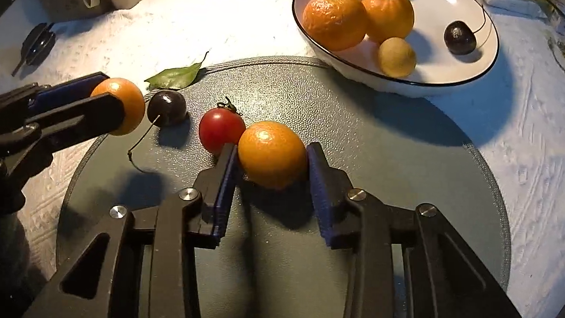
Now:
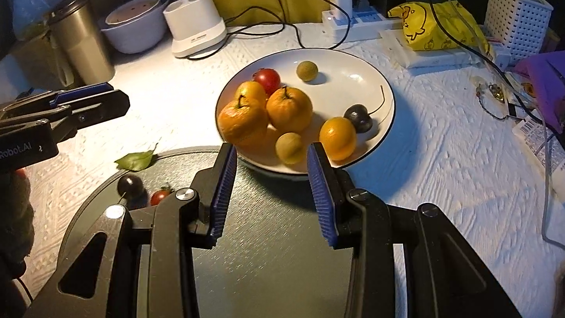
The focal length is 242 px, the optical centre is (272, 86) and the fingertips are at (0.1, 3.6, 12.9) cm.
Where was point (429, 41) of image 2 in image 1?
out of view
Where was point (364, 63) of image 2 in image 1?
out of view
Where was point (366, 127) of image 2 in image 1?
[470, 48]
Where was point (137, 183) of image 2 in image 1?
[178, 102]
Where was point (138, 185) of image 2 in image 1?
[179, 105]
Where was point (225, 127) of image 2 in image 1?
[316, 21]
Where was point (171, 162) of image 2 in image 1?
[226, 76]
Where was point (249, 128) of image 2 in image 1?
[347, 25]
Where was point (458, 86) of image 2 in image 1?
[533, 34]
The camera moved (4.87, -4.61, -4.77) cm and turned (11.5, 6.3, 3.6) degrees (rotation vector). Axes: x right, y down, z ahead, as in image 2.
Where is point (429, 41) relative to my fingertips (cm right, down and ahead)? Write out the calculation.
In image 1: out of view, so can't triangulate
Depth ≈ 25.4 cm
Right of the camera ≈ 19.9 cm
Down from the camera ≈ -5.6 cm
From the fingertips = (right, down, depth) − fingertips = (19.9, -5.6, 25.4) − (0.1, 3.6, 12.9) = (19.8, -9.2, 12.5) cm
Would closing now pinch that exact spot? no
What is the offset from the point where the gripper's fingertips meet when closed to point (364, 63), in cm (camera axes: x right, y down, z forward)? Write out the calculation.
In image 1: out of view, so can't triangulate
Depth ≈ 25.8 cm
Right of the camera ≈ 10.4 cm
Down from the camera ≈ -2.6 cm
From the fingertips = (right, down, depth) − fingertips = (10.4, -2.6, 25.8) − (0.1, 3.6, 12.9) = (10.3, -6.2, 12.9) cm
Would closing now pinch that exact spot? no
